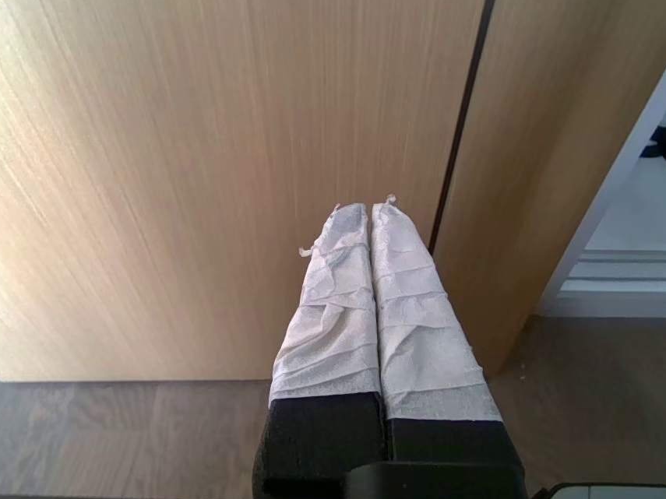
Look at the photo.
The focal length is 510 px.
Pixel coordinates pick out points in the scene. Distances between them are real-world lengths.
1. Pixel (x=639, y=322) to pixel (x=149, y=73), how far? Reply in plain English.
Just about 34.5 in.
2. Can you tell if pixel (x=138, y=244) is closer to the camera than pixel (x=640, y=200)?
Yes
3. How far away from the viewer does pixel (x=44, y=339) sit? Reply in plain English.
Close to 27.0 in.
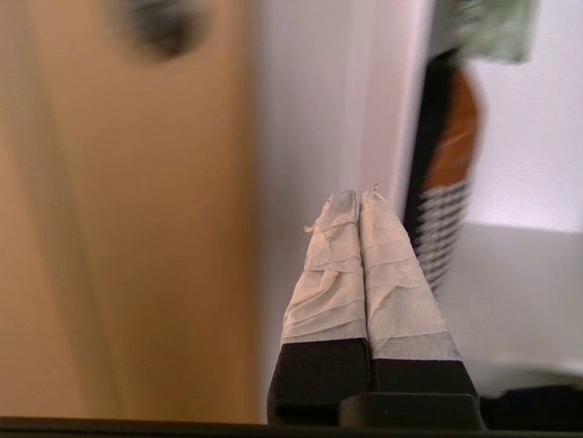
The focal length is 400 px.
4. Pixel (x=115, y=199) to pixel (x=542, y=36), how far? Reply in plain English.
Just about 31.4 in.
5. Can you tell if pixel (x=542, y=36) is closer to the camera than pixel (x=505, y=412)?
Yes
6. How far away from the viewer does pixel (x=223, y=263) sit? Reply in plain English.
Close to 11.2 in.
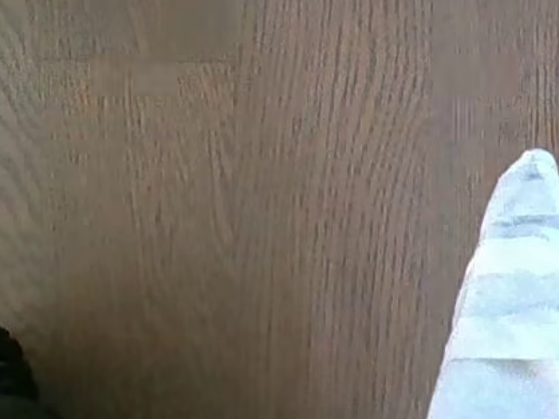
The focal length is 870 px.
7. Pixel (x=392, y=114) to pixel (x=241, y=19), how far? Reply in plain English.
Just about 4.4 in.
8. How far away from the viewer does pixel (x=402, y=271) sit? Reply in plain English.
Close to 21.7 in.
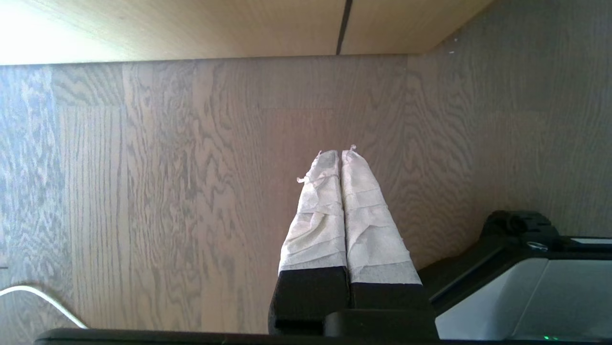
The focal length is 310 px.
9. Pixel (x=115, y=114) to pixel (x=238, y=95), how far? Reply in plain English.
Just about 9.0 in.
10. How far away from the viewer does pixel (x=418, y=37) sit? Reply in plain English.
Close to 17.0 in.
